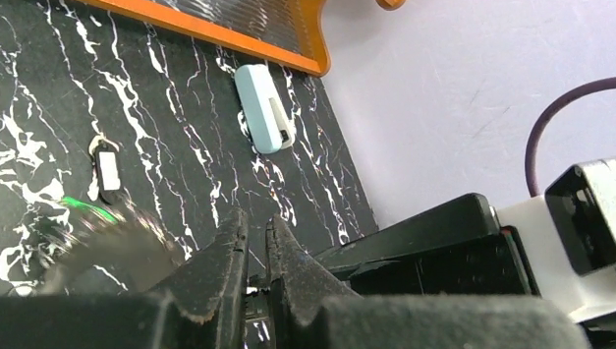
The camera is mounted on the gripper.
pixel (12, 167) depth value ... 0.26 m.
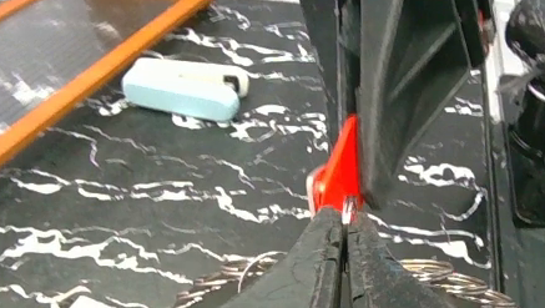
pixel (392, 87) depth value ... 0.19 m.
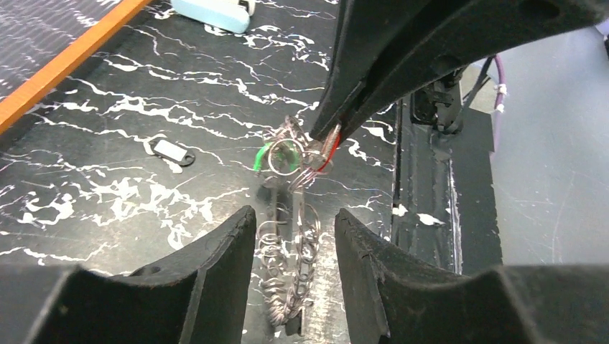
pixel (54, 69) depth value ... 0.32 m.
